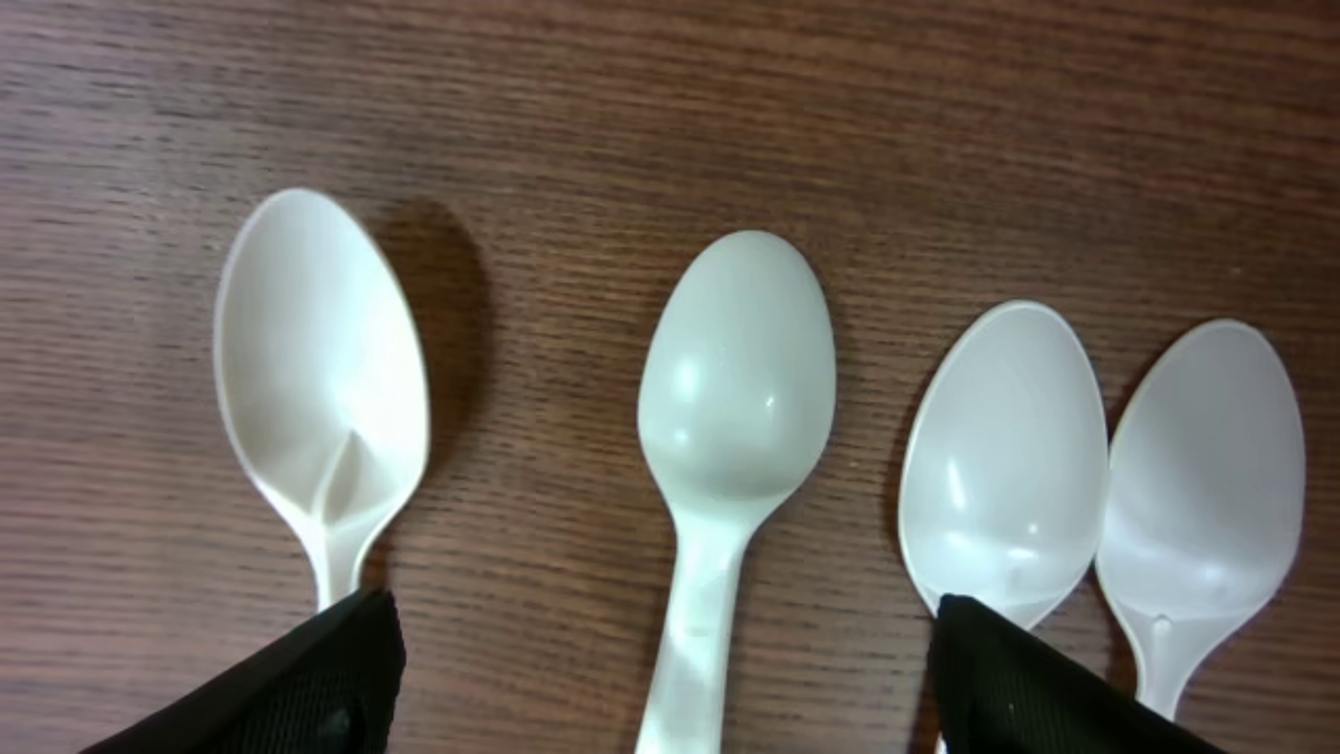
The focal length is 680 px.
(1) Depth of the white spoon located at x=319, y=359 from the viewer? I need it in inches.
Solution: 4.6
(2) How far does the white spoon located at x=319, y=359 extend at its longest? I need it in inches.
Solution: 2.4
